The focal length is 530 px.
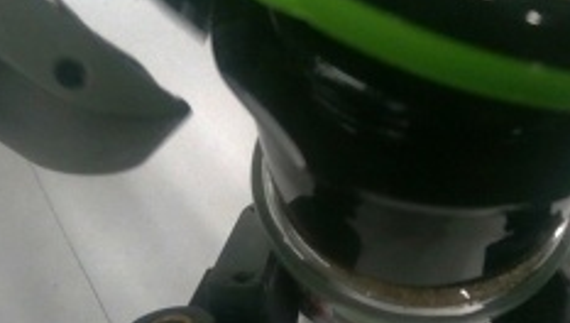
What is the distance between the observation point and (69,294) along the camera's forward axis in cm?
14.6

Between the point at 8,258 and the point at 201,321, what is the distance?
4.36 inches

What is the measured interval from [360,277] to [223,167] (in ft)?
0.389

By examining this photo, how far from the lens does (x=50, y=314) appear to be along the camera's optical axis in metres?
0.144

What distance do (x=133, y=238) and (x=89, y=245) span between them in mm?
12

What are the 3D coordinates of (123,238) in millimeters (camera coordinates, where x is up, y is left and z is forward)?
(-22, 45, 154)

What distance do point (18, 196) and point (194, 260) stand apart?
0.193 ft

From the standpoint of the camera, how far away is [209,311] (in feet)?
0.227

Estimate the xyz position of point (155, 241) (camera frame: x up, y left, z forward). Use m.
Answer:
(-0.023, 0.036, 0.153)

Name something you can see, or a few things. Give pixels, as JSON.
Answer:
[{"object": "wide lid", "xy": [478, 25]}]

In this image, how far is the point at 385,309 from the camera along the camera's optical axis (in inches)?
1.98

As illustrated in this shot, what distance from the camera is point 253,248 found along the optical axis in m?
0.078

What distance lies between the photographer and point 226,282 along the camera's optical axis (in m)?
0.071

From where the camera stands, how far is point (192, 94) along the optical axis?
183 mm

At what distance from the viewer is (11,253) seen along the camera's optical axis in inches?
6.12
